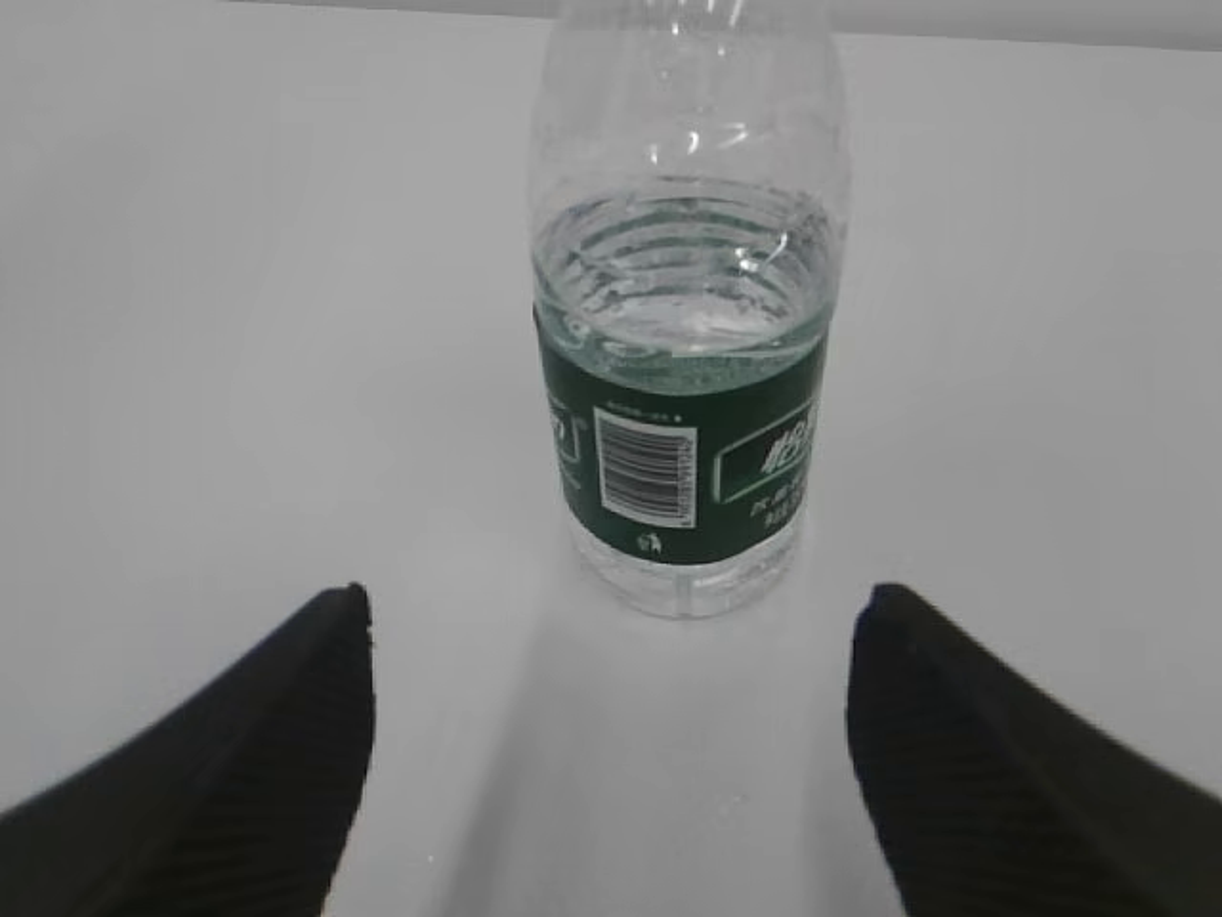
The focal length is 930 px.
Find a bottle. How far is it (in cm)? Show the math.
Position in the image: (688, 344)
Edges: (533, 309), (833, 309)
Size in pixels = 833 - 533 = 300 px
Real size: about 5.7 cm
Distance = focal length * real size / size in pixels = 930 * 5.7 / 300 = 17.7 cm
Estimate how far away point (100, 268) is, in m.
0.35
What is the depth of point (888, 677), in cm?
10.6
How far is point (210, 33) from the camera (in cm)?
49.9
